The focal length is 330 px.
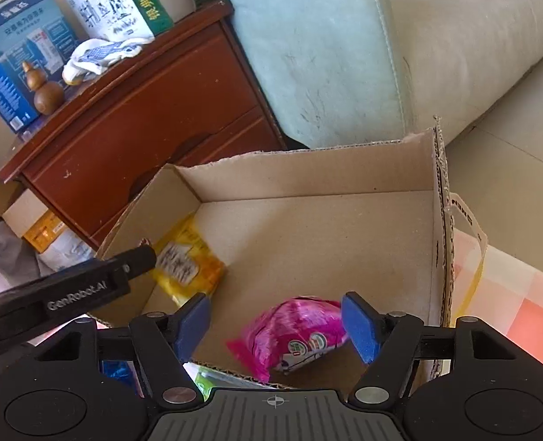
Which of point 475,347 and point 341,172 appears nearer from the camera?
point 475,347

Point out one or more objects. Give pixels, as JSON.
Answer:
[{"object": "pink snack packet", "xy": [298, 334]}]

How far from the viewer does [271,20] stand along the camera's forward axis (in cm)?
41.0

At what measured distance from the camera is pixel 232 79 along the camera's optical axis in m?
0.563

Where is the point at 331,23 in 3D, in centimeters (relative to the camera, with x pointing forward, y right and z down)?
(32.3, 6.7, -22.5)

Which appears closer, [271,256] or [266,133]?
[271,256]

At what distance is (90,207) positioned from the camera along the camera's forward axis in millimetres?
533

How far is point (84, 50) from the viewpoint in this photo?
0.533 meters

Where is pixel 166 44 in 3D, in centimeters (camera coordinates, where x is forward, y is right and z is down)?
(45.0, -16.7, -27.8)

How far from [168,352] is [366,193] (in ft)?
0.832

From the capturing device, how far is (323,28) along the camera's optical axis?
13.42 inches

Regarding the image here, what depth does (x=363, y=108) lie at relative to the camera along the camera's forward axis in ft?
1.283

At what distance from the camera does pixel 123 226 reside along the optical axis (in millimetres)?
306

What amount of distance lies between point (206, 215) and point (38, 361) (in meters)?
0.317

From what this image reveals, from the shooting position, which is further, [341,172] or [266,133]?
[266,133]

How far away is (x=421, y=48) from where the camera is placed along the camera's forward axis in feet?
1.222

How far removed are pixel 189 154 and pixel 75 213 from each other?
241mm

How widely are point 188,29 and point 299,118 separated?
0.251 meters
